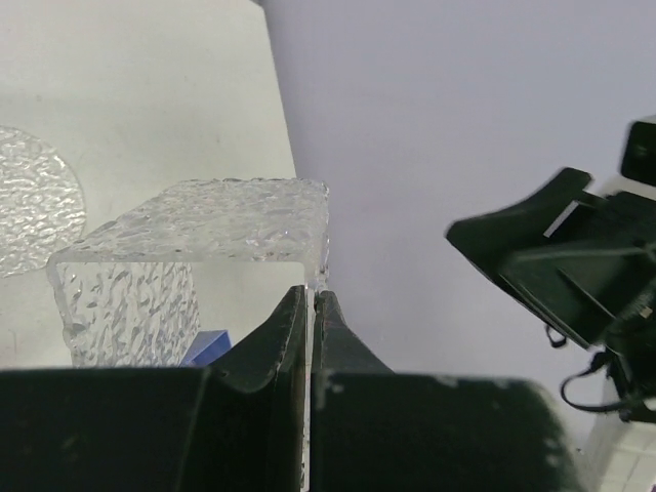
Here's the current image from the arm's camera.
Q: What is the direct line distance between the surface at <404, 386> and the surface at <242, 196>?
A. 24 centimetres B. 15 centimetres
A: B. 15 centimetres
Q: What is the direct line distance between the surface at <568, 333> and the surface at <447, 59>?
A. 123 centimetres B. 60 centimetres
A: B. 60 centimetres
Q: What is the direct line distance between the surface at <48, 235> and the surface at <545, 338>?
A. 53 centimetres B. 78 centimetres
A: B. 78 centimetres
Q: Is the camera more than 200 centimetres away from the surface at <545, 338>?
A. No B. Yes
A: A. No
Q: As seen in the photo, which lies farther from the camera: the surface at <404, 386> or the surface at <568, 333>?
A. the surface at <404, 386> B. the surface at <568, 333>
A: B. the surface at <568, 333>
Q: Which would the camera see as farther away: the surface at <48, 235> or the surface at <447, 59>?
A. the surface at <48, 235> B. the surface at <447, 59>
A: B. the surface at <447, 59>
